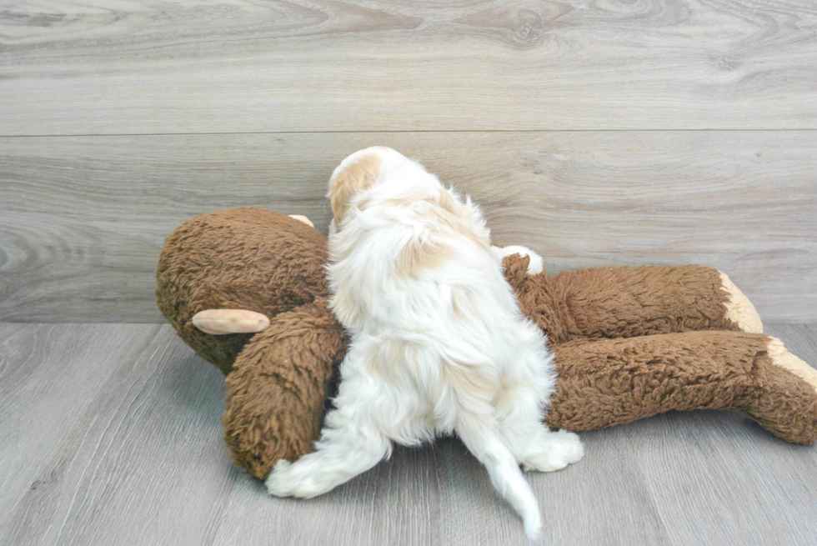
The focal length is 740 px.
[INFO] the white puppy range from camera (cm): 47.4
